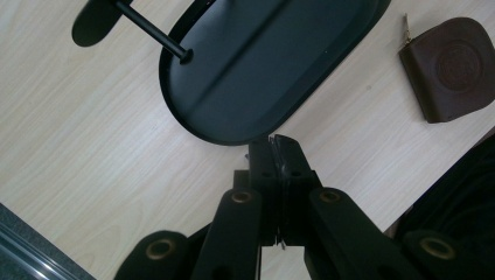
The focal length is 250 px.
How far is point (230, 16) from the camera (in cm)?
28.6
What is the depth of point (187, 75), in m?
0.291
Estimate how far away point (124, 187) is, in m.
0.303
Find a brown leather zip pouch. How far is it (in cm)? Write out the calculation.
Position in the image: (447, 56)
Edge pixels: (436, 26), (471, 111)
Size in pixels = √((471 − 436)² + (111 − 26)²) = 92 px
Real size ≈ 10.4 cm
Depth = focal length × real size / size in pixels = 250 × 10.4 / 92 = 28.3 cm
